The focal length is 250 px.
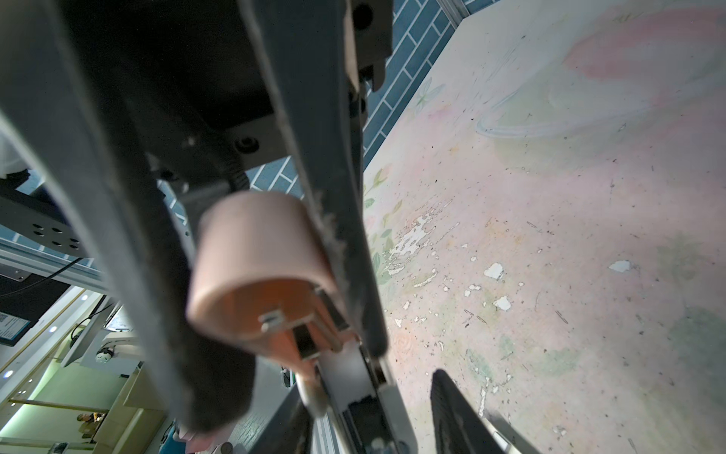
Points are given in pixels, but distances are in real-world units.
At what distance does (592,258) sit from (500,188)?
13.3cm

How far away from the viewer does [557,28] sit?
1.248 ft

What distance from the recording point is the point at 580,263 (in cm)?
22.5

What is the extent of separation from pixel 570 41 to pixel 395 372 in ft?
1.57

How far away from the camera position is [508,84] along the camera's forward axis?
40.5 cm

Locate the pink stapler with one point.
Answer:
(251, 251)

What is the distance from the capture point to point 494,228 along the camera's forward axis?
308 mm

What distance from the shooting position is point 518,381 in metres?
0.22

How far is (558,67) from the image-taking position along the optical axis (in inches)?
13.56

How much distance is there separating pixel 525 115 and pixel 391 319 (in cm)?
32.4

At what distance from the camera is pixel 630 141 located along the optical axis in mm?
239

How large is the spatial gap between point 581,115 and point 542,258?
0.552 feet

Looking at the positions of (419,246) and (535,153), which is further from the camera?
(419,246)

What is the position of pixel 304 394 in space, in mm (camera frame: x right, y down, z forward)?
(-18, 42, 73)

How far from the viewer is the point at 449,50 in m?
0.62

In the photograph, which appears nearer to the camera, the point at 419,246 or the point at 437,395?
the point at 437,395

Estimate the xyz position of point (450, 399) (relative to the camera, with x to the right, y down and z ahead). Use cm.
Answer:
(2.6, 4.8, 8.1)

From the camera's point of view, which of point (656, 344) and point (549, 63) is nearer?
point (656, 344)
